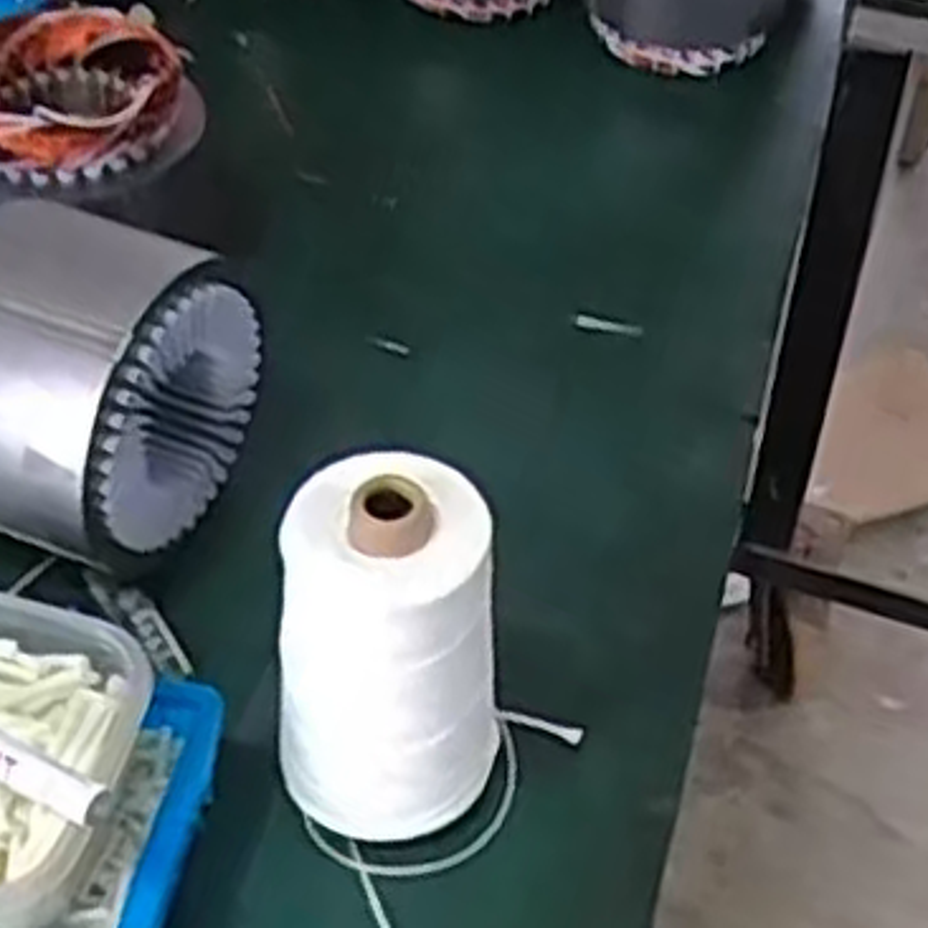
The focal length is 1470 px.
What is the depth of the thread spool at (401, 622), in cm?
60.1
